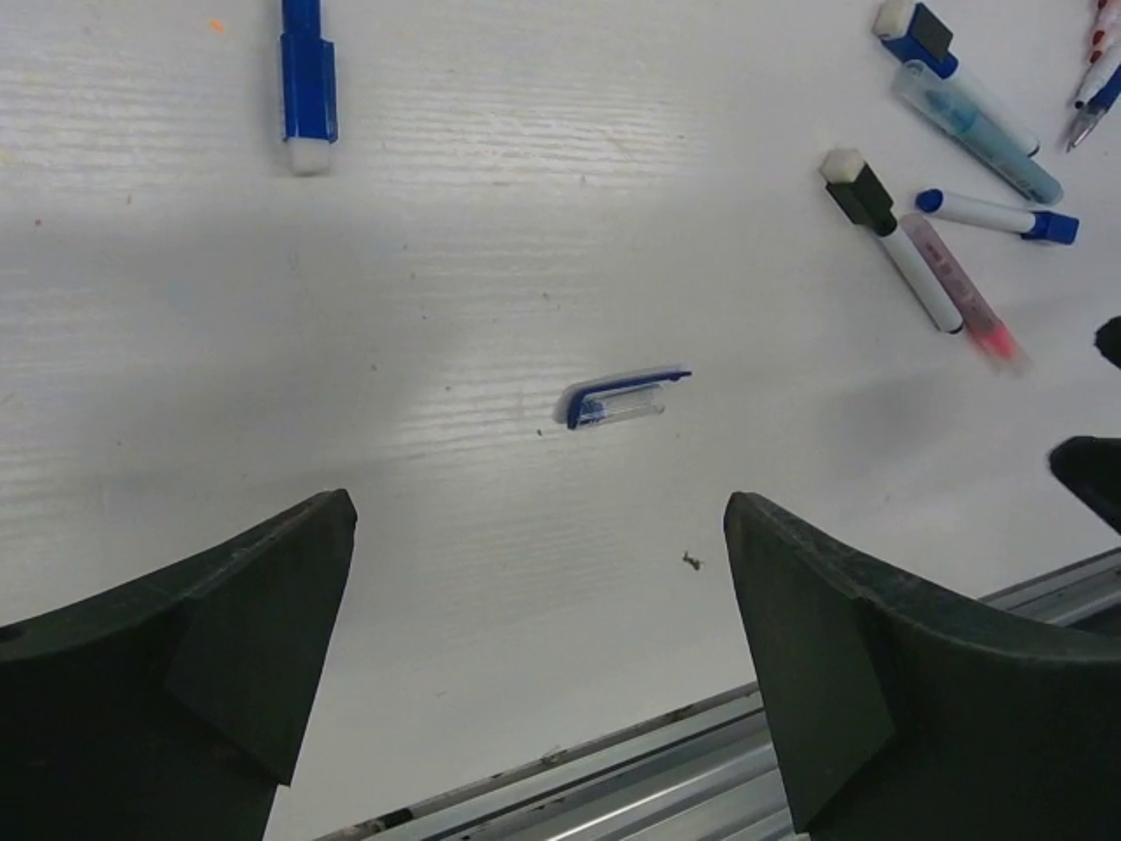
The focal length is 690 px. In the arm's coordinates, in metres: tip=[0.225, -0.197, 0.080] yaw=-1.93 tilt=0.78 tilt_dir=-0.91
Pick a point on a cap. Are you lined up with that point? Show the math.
Cap: at (622, 400)
Where the gripper would land if lowered vertically: (440, 433)
Offset right in the picture ≈ 0.065 m
Offset up in the picture ≈ 0.004 m
Picture right, in the arm's axes = (cos(yaw), sin(yaw)) = (cos(-1.93), sin(-1.93)) = (-0.352, -0.936)
Picture up, in the arm's axes = (-sin(yaw), cos(yaw)) = (0.936, -0.352)
Move = offset right × picture right + offset up × picture up = 0.065 × (-0.352, -0.936) + 0.004 × (0.936, -0.352) = (-0.019, -0.062) m
Goal = tip + move = (0.225, -0.197) + (-0.019, -0.062) = (0.206, -0.259) m
Length of the move = √((-0.019)² + (-0.062)²) = 0.065 m
Lined up (within 0.02 m)? 0.065 ≥ 0.02, so no
